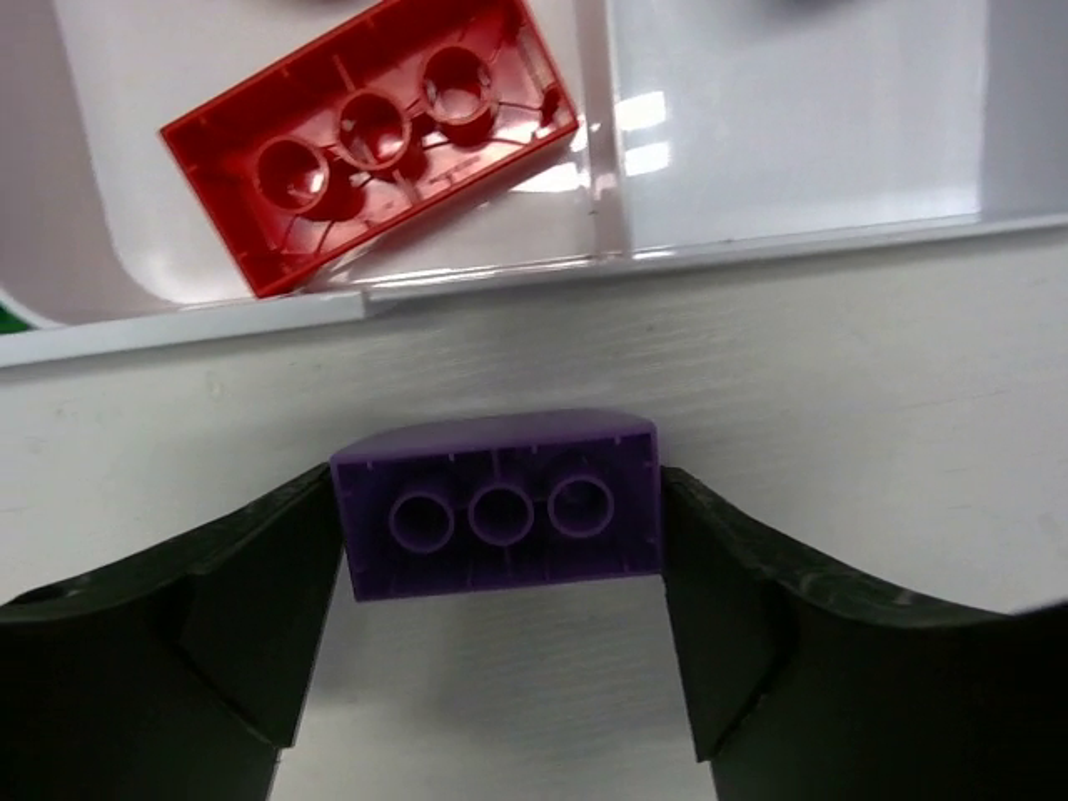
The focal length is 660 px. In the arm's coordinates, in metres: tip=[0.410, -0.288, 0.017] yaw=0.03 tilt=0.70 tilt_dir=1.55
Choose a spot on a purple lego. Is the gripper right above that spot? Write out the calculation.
Purple lego: at (496, 504)
Where the gripper would land: (497, 480)
Offset right in the picture ≈ 0.000 m
Offset up in the picture ≈ 0.002 m
Picture right, in the arm's axes = (cos(yaw), sin(yaw)) = (cos(0.03), sin(0.03)) = (1.000, 0.030)
Picture up, in the arm's axes = (-sin(yaw), cos(yaw)) = (-0.030, 1.000)
Move = offset right * picture right + offset up * picture up = 0.000 * (1.000, 0.030) + 0.002 * (-0.030, 1.000) = (0.000, 0.002) m
Target = tip + move = (0.410, -0.288) + (0.000, 0.002) = (0.410, -0.286) m
Distance to move = sqrt(0.000^2 + 0.002^2) = 0.002 m
Lined up (within 0.02 m)? 0.002 < 0.02, so yes
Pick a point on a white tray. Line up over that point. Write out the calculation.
White tray: at (501, 231)
Where the gripper would land: (497, 480)
Offset right in the picture ≈ 0.002 m
Offset up in the picture ≈ 0.054 m
Picture right, in the arm's axes = (cos(yaw), sin(yaw)) = (cos(0.03), sin(0.03)) = (1.000, 0.030)
Picture up, in the arm's axes = (-sin(yaw), cos(yaw)) = (-0.030, 1.000)
Move = offset right * picture right + offset up * picture up = 0.002 * (1.000, 0.030) + 0.054 * (-0.030, 1.000) = (0.000, 0.054) m
Target = tip + move = (0.410, -0.288) + (0.000, 0.054) = (0.410, -0.234) m
Distance to move = sqrt(0.000^2 + 0.054^2) = 0.054 m
Lined up already (within 0.02 m)? 0.054 >= 0.02, so no
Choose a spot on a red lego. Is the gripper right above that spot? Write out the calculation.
Red lego: at (376, 134)
Where the gripper would land: (497, 480)
Offset right in the picture ≈ -0.021 m
Offset up in the picture ≈ 0.071 m
Picture right, in the arm's axes = (cos(yaw), sin(yaw)) = (cos(0.03), sin(0.03)) = (1.000, 0.030)
Picture up, in the arm's axes = (-sin(yaw), cos(yaw)) = (-0.030, 1.000)
Move = offset right * picture right + offset up * picture up = -0.021 * (1.000, 0.030) + 0.071 * (-0.030, 1.000) = (-0.023, 0.070) m
Target = tip + move = (0.410, -0.288) + (-0.023, 0.070) = (0.387, -0.218) m
Distance to move = sqrt((-0.023)^2 + 0.070^2) = 0.074 m
Lined up (within 0.02 m)? 0.074 >= 0.02, so no
